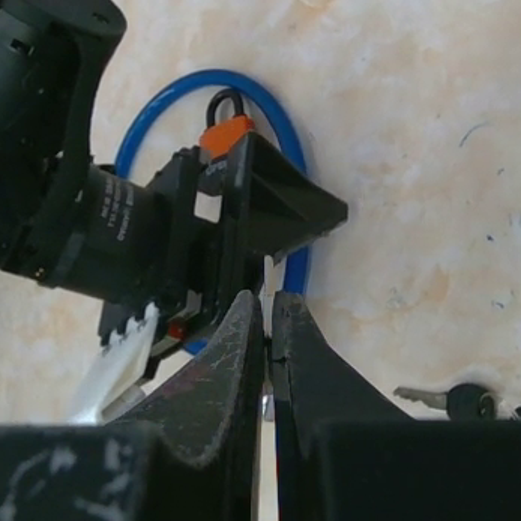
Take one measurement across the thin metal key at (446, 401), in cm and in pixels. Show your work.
Real size ≈ 4.1 cm
Opposite edges: (415, 401), (496, 401)
Apparent size = 496 - 415 = 81 px
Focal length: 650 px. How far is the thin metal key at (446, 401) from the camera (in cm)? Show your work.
Depth = focal length · real size / apparent size = 650 · 4.1 / 81 = 32.9 cm
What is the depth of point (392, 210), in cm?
36.9
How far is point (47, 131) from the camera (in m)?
0.244
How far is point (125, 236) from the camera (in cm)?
28.2
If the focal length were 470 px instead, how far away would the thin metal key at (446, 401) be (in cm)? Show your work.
Depth = focal length · real size / apparent size = 470 · 4.1 / 81 = 23.8 cm
